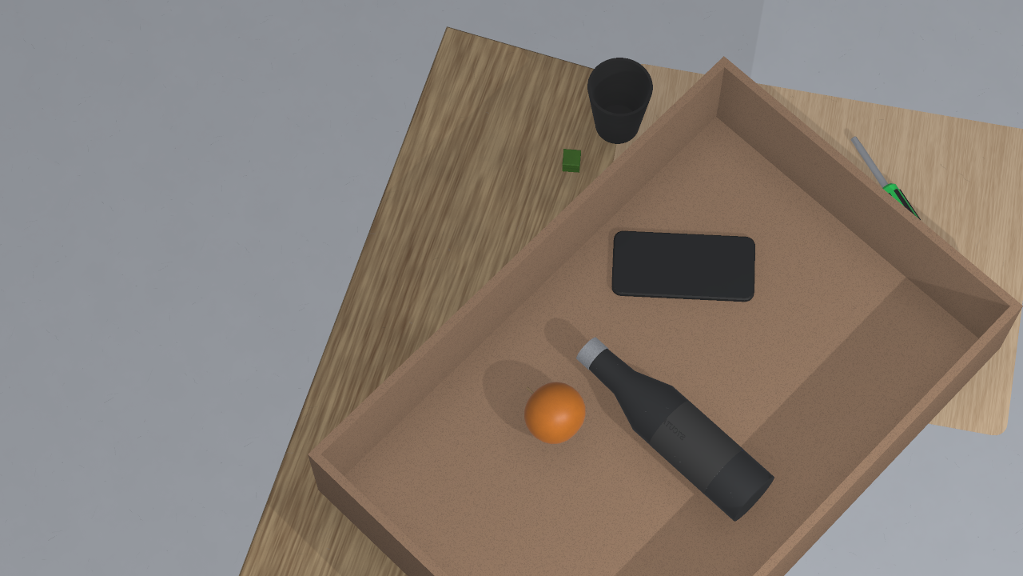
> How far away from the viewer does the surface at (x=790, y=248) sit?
2.45 meters
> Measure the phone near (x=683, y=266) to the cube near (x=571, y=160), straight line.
0.17 meters
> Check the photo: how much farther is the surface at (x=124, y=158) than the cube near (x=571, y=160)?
0.85 meters
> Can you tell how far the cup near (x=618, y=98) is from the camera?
2.50 meters
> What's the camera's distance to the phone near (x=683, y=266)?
2.43 meters
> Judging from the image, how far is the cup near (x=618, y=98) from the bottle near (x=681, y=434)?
0.40 meters
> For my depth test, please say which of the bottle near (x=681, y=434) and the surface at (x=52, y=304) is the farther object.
The surface at (x=52, y=304)
